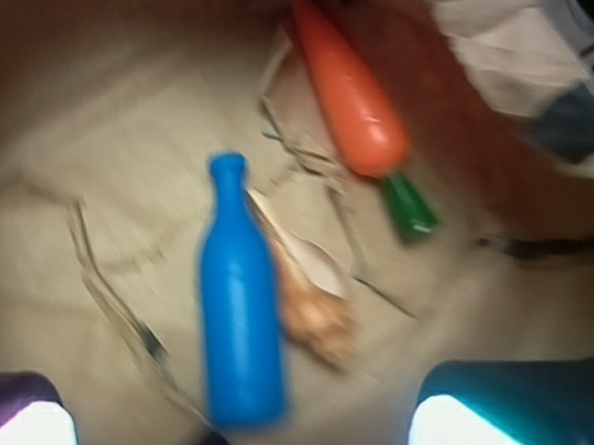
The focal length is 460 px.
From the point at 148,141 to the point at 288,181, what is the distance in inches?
2.71

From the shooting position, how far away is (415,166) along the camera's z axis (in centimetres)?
22.5

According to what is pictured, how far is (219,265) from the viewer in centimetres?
18.2

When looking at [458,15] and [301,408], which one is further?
[301,408]

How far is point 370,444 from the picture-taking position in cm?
19.5

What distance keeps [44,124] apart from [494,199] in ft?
0.70

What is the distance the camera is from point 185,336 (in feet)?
0.63

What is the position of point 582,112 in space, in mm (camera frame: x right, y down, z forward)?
(77, -30, 129)

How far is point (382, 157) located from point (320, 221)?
3.9cm

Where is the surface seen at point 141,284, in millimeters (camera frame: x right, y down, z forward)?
(-68, 27, 192)

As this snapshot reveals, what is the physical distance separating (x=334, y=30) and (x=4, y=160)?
16.5 centimetres

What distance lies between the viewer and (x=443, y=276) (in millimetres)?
218

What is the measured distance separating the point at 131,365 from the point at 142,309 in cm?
2.4

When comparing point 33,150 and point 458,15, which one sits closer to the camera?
point 458,15

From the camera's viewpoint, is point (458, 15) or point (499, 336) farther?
point (499, 336)

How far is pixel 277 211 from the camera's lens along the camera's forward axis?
21.2cm

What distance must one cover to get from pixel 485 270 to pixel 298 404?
0.345 ft

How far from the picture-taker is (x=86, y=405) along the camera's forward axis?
0.18 meters

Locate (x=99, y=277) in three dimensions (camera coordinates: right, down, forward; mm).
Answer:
(-86, 24, 189)

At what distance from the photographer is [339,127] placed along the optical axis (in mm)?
213

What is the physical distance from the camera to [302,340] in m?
0.20
